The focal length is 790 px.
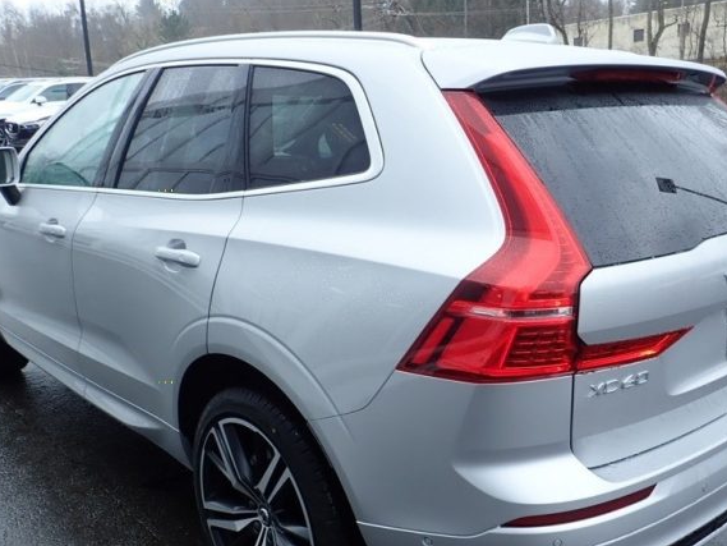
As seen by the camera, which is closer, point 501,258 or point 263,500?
point 501,258

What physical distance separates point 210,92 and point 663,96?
5.13 ft

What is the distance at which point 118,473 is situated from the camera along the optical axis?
3653 millimetres

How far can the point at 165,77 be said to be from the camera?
3.19 m

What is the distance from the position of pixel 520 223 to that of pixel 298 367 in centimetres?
72

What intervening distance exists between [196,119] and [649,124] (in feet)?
5.20

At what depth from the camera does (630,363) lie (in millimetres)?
1892

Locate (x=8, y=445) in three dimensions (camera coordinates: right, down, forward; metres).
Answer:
(-1.76, 0.86, 3.99)

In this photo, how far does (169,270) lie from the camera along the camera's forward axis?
2707 mm

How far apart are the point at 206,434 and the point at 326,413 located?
27.6 inches

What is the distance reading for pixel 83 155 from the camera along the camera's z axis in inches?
142

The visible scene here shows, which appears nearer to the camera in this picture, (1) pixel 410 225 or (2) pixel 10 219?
(1) pixel 410 225

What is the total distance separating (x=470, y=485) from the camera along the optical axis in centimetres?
182

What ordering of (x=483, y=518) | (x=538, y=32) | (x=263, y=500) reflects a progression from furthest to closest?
(x=538, y=32), (x=263, y=500), (x=483, y=518)

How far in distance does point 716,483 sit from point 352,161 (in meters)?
1.34

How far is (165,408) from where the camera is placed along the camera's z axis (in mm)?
2879

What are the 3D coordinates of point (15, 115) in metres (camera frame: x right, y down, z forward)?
(-8.86, -3.99, 21.01)

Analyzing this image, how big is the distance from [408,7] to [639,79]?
26263mm

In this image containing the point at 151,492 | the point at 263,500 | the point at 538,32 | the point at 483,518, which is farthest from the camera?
the point at 151,492

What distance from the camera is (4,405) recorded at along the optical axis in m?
4.52

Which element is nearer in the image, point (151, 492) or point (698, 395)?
point (698, 395)

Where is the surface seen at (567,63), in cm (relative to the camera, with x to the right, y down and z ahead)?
(57, -58, 218)

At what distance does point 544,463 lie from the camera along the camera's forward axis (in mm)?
1817
